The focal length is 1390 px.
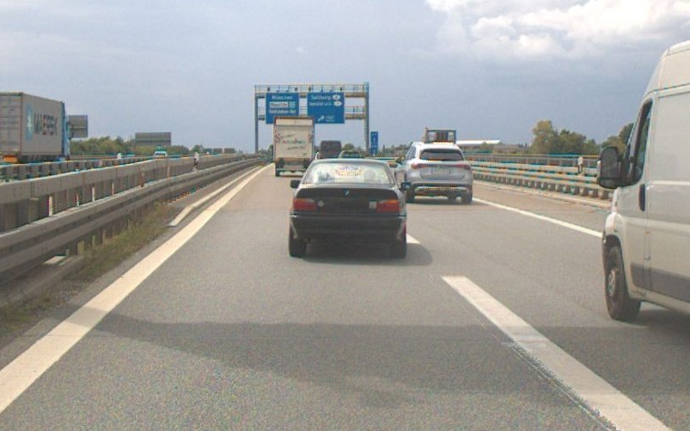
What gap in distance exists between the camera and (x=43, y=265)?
16.0 m

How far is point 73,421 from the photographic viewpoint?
7.84 m

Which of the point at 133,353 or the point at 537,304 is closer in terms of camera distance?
the point at 133,353

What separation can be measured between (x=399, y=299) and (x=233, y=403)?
6060mm

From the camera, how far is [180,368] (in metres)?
9.78

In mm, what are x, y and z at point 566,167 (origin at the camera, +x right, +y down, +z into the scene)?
(7261, -1507, 45510)

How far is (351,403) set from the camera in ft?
27.6

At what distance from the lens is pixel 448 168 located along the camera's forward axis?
123 ft

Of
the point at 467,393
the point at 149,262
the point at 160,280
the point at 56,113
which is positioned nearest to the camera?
the point at 467,393

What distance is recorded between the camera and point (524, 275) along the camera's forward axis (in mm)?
17315

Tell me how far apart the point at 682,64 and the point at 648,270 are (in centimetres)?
175

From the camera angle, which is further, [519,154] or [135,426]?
[519,154]

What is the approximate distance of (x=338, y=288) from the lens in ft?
49.9

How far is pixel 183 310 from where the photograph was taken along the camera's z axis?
1304 cm

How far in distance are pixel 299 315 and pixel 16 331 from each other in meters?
2.68

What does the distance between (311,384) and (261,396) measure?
50 centimetres

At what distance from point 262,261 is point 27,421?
11071 millimetres

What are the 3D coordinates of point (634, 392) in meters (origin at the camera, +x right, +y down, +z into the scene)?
(1.86, 1.08, 8.98)

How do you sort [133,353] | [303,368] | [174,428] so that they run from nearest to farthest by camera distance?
[174,428]
[303,368]
[133,353]

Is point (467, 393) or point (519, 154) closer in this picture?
point (467, 393)

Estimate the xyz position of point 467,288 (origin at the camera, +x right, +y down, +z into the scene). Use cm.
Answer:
(136, 78, 1553)

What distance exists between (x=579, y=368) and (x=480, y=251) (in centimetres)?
1115

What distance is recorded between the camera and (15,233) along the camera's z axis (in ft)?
45.5
